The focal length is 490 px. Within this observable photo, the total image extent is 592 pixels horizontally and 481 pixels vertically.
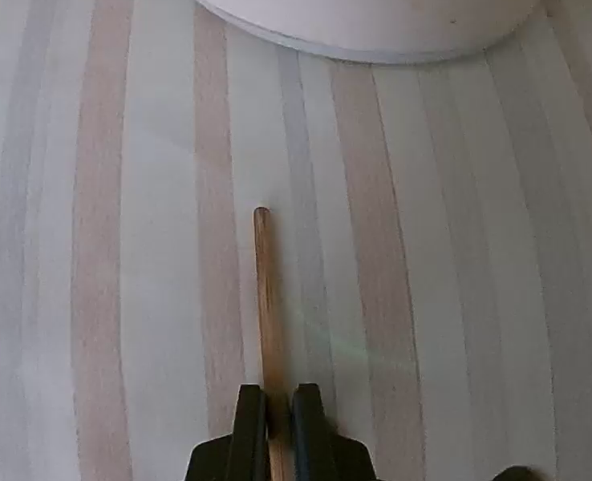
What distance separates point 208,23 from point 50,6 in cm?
6.3

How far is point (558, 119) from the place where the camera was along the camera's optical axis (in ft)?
0.531

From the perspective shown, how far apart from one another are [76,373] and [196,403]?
35mm

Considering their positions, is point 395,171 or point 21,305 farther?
point 395,171

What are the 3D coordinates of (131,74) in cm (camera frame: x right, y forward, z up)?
(-5.2, 14.7, 5.5)

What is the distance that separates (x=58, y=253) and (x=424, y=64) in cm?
13.4

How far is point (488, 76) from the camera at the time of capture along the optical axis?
0.163 meters

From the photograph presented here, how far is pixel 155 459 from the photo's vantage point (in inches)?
4.72

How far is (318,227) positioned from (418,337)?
0.043m

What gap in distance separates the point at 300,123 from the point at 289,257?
42mm

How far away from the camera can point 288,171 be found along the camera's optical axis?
144 mm

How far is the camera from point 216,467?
91mm

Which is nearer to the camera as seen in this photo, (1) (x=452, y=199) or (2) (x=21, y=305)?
(2) (x=21, y=305)

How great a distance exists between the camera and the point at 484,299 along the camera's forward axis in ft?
0.464

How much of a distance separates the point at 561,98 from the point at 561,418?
117 millimetres

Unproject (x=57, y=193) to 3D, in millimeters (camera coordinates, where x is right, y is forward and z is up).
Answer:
(-71, 135, 15)

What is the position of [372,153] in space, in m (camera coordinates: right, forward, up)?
(0.024, 0.148, 0.027)

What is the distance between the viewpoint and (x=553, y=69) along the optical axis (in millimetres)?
168

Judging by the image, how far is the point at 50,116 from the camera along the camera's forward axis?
141 millimetres

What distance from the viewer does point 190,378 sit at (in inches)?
4.98
